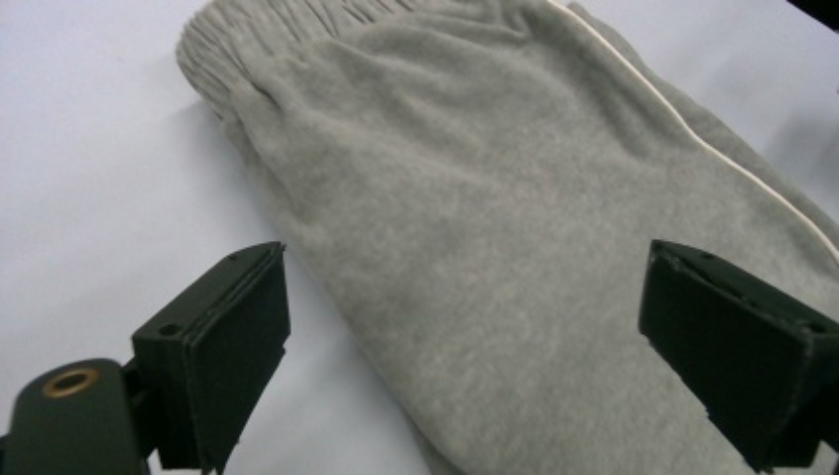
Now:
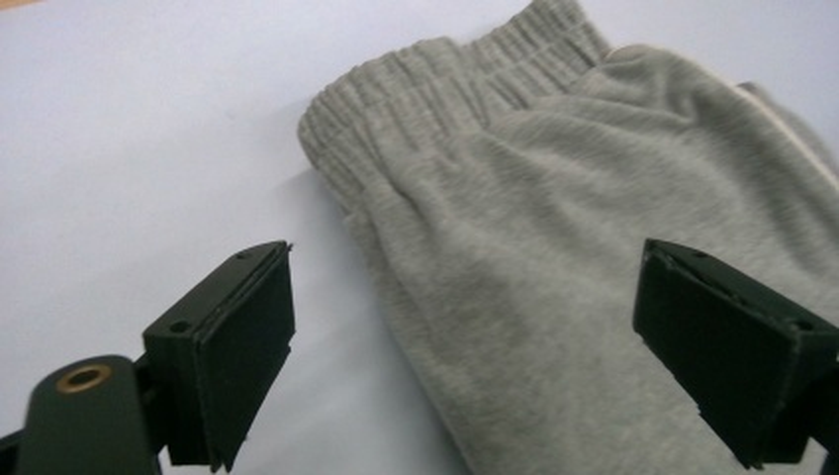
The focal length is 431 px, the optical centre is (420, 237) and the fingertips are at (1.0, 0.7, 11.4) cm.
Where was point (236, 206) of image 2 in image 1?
[130, 136]
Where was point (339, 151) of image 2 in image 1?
[209, 66]
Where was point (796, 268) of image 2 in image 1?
[625, 154]
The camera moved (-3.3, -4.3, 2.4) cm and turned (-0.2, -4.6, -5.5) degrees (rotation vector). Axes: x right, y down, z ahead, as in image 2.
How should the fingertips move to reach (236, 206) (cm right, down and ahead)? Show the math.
In image 1: (130, 136)
Lens distortion: small
Corrected for the turn = (130, 136) rotated by (0.2, 4.6, 5.5) degrees = (188, 115)
Disparity in y = 115 - 206 = -91 px
Pixels from centre = 115 - 237 = -122 px
Depth = (focal length * move down - pixels from centre * move ahead) / disparity = (431 * (-4.3) - (-122) * 2.4) / (-91) = (-1853.3 - (-292.8)) / (-91) = -1560.5 / (-91) = 17.1 cm
Right of the camera = (x - centre x) * depth / focal length = (236 - 420) * 17.1 / 431 = -7.3 cm
Down from the camera = (y - centre y) * depth / focal length = (206 - 237) * 17.1 / 431 = -1.2 cm
From the fingertips = (right, down, depth) - fingertips = (-7.3, -1.2, 17.1) - (1.0, 0.7, 11.4) = (-8.3, -1.9, 5.7) cm
Is that point where the fingertips would close? no
